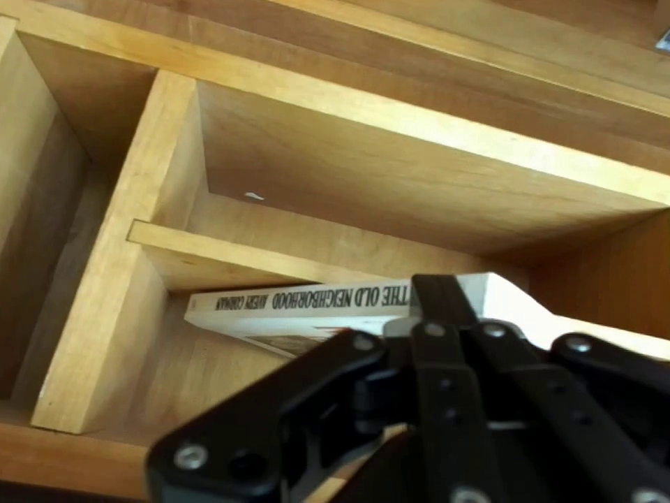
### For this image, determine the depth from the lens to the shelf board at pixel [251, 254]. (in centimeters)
22.5 centimeters

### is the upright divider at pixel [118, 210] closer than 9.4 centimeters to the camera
No

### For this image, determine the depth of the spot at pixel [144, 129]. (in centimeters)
22.5 centimeters

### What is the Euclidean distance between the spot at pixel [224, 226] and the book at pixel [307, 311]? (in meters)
0.164 meters

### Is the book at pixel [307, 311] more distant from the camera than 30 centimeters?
No

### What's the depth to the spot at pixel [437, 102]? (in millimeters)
432 millimeters

